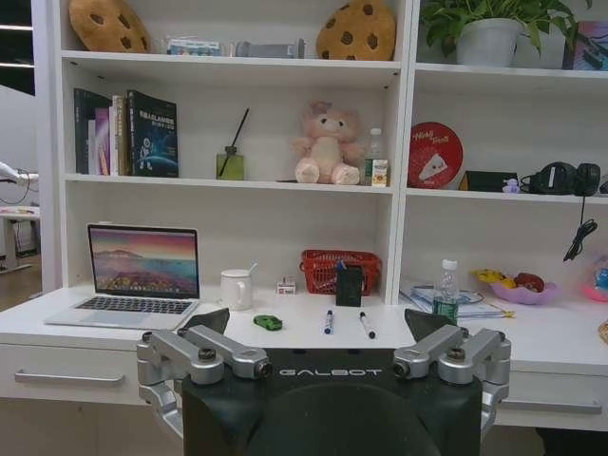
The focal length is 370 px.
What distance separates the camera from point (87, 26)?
3.367 ft

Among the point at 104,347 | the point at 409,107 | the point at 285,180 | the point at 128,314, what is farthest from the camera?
the point at 285,180

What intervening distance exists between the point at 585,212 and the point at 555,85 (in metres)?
0.474

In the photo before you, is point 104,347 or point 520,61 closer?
point 104,347

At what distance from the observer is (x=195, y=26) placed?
123.4cm

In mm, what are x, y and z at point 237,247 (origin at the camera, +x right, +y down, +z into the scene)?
(-227, 61, 1335)

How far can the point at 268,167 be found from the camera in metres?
1.300

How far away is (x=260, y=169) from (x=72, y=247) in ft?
2.112

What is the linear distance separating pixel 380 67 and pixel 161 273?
2.707 ft

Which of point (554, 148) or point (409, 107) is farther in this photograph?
point (554, 148)

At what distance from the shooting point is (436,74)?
3.434ft

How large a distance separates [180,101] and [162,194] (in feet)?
1.082

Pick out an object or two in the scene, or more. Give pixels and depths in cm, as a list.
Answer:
- red basket [318,273]: 116.0 cm
- laptop [143,266]: 100.9 cm
- white mug [236,289]: 97.6 cm

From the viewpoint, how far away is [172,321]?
2.814 feet

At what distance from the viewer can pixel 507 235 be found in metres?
1.302

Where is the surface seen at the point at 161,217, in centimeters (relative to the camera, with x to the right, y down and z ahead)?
(-49.7, -4.8, 133.2)

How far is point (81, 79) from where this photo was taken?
113.3 cm

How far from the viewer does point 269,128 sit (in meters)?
1.283
